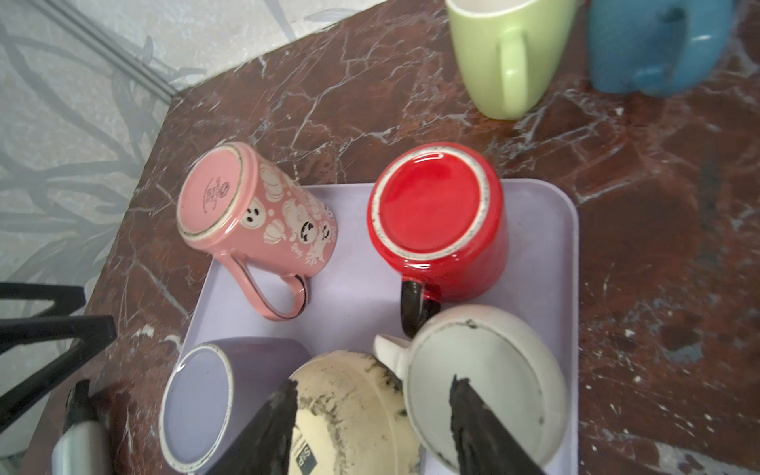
If you traced a finger across the picture starting from its right side, would it hit the blue-handled mug at (655,42) after the green mug at (508,35)?
Answer:
No.
Tapping the green mug at (508,35) on its left edge sends it which way, away from the centre or toward the centre of the image?
Answer:
Away from the centre.
With zero at the image's left edge, would a horizontal ruler reading at the pink mug at (249,216) exceed one at the cream mug at (473,342)?
Answer:
No.
Starting at the pink mug at (249,216) in the picture, which direction, right or left, leads horizontally to the cream mug at (473,342)?
Answer:
Right.
Of the cream mug at (473,342) and the pink mug at (249,216), is the pink mug at (249,216) the one that isn't nearer the camera?
Answer:
Yes.
